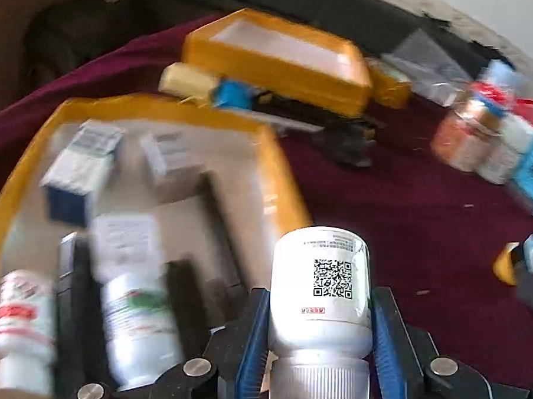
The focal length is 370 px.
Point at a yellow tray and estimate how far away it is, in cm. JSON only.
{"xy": [283, 211], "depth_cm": 25.5}
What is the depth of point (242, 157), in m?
0.322
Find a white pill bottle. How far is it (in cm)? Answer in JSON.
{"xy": [319, 331], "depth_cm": 10.0}
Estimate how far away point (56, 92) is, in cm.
27.8
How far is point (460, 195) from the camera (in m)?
0.472
